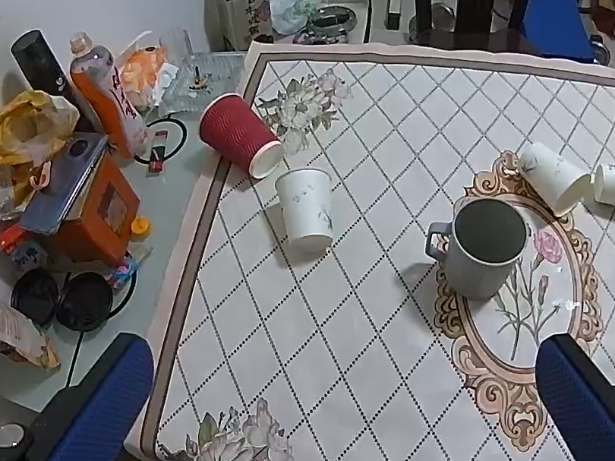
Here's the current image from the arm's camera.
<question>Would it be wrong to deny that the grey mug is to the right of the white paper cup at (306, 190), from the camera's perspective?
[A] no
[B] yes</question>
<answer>B</answer>
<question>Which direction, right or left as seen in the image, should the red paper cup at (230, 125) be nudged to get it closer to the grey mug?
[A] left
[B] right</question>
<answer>B</answer>
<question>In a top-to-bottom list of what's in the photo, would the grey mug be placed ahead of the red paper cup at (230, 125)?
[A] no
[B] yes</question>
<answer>A</answer>
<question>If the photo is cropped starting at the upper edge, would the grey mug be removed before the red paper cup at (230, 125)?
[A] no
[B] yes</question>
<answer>A</answer>
